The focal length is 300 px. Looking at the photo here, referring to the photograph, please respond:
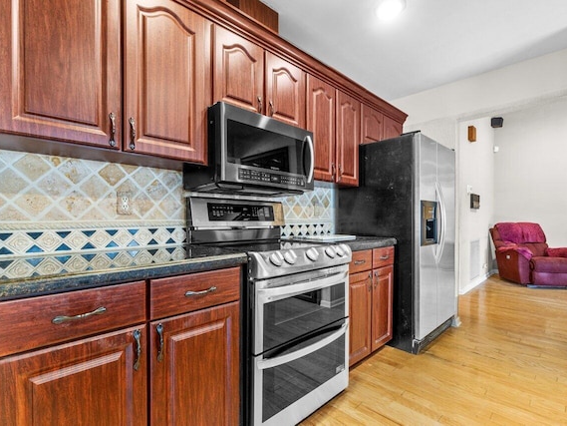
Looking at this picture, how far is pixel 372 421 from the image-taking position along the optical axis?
5.47 feet

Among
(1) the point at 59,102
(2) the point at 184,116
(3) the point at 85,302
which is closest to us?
(3) the point at 85,302

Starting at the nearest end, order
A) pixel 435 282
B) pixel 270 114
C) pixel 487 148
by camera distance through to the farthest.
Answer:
1. pixel 270 114
2. pixel 435 282
3. pixel 487 148

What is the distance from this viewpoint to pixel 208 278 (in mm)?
1310

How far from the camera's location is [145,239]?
1.71 meters

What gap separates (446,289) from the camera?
289 centimetres

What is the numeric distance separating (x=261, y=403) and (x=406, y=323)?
158 centimetres

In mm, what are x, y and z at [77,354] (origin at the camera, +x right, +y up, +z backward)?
(-665, -455, -965)

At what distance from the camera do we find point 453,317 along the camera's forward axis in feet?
10.1

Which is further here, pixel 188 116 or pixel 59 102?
pixel 188 116

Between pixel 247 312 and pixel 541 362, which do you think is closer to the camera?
pixel 247 312

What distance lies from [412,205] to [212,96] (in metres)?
1.76

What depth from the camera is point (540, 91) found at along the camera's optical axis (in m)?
2.95

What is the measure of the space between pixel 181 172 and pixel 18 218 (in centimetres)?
83

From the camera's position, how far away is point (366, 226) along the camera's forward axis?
2802 millimetres

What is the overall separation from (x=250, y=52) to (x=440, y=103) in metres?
2.78

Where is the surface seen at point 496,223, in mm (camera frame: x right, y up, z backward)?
(4060, -208, -5792)

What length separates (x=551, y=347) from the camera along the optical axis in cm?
259

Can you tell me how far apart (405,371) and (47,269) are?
2283 mm

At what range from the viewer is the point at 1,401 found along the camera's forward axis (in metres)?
0.84

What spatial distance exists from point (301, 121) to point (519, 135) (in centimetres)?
581

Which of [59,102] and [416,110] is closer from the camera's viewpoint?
[59,102]

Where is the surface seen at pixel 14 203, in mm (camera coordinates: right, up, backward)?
(-1188, 44, -1320)
